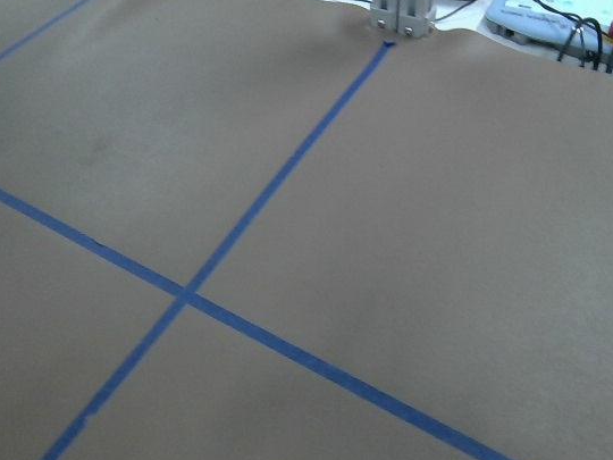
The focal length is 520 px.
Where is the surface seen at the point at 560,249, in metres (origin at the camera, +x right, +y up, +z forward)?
(0.191, -0.015, 0.389)

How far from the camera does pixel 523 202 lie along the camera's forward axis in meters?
0.420

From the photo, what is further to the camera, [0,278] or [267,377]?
[0,278]

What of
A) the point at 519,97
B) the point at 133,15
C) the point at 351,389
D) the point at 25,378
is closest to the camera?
the point at 351,389

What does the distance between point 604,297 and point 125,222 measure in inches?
14.69

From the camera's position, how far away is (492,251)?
0.393m

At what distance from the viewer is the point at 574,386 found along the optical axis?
32.5 cm

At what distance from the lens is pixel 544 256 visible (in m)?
0.387

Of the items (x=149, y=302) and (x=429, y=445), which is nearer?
(x=429, y=445)

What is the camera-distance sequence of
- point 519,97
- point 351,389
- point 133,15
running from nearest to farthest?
point 351,389 < point 519,97 < point 133,15

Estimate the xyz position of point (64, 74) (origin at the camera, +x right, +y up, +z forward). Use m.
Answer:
(-0.264, 0.170, 0.583)

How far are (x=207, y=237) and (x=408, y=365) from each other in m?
0.187

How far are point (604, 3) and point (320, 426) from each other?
0.717 metres

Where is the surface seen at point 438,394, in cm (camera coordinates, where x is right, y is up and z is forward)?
(8.4, -10.5, 33.0)

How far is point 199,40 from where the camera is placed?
60.4 cm

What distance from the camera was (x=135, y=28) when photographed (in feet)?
2.065

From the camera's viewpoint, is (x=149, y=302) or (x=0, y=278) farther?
(x=0, y=278)

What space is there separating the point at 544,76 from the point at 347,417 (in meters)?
0.391

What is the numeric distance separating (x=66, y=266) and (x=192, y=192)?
11.5cm

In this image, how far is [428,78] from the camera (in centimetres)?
52.7

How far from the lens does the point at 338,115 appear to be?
50.4 cm

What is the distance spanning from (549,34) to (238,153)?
46.9cm

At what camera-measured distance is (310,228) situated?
1.384ft
